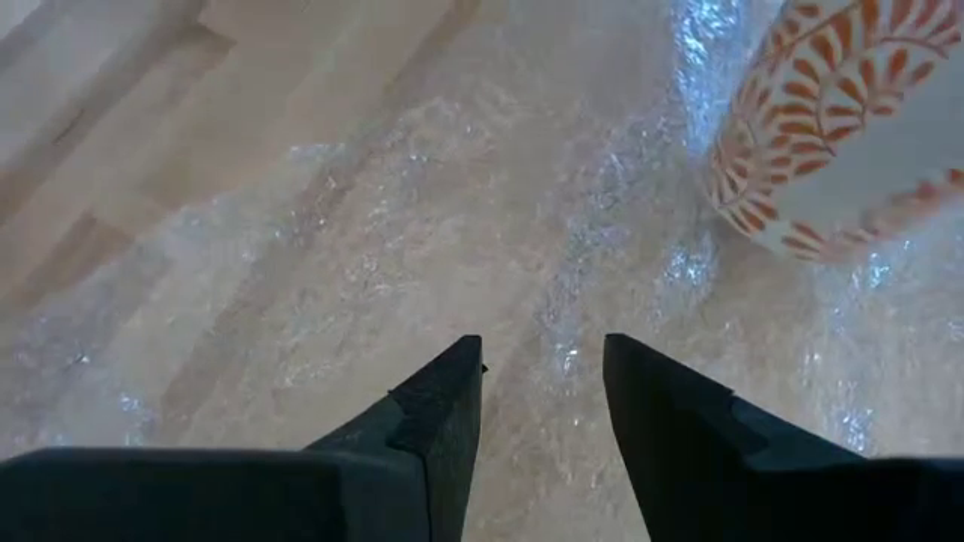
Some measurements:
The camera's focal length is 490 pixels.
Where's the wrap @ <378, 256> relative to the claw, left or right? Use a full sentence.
To grasp the wrap @ <378, 256>, the jaws have to slide left.
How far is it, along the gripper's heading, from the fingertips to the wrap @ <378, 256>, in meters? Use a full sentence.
In the gripper's forward direction, the gap from the tips to the wrap @ <378, 256> measures 0.094 m.
